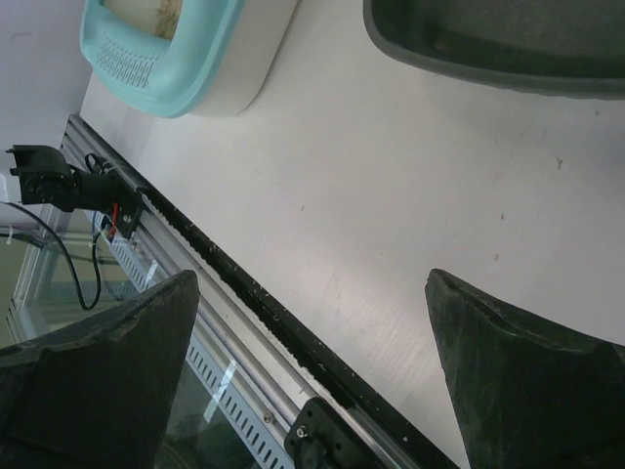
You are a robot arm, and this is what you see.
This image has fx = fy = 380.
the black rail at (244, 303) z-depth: 45.4 centimetres
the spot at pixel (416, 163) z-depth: 33.7 centimetres
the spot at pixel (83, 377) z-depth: 7.5 centimetres
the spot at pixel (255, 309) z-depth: 45.0 centimetres
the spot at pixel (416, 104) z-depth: 34.1 centimetres
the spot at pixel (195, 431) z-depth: 49.1 centimetres
